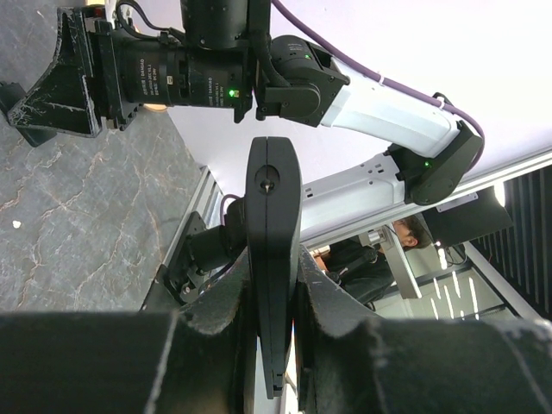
[INFO] the surface at (41, 166) distance from the surface at (449, 50): 74.8 centimeters
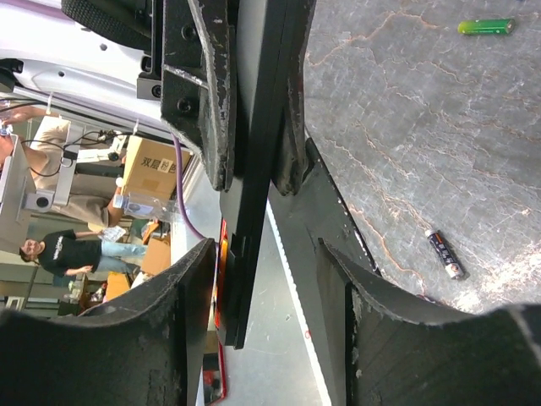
[INFO] the surface at (229, 104) distance from the surface at (150, 217): 81.4 centimeters
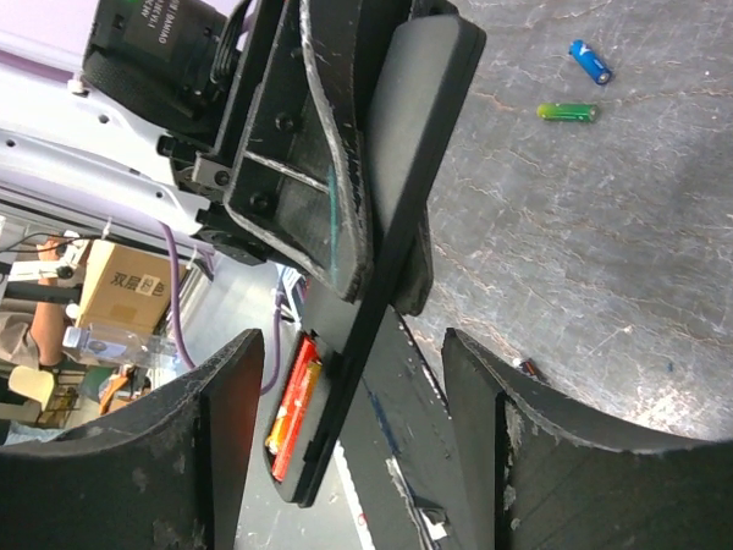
[INFO] the surface at (547, 416) distance from the surface at (682, 108): 26.8 centimeters
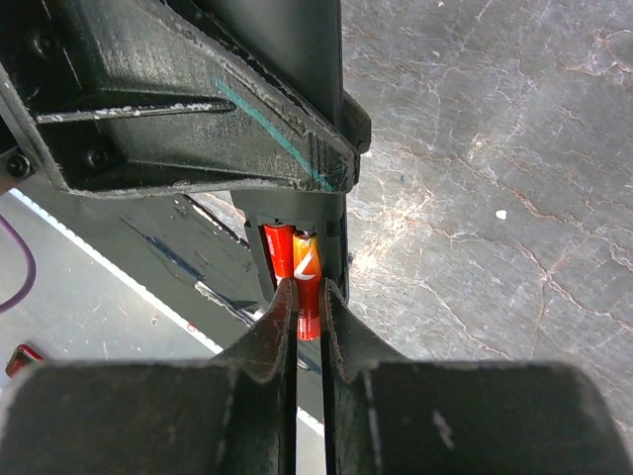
[INFO] the surface at (78, 319) distance from the surface at (357, 263): 33.3 centimeters
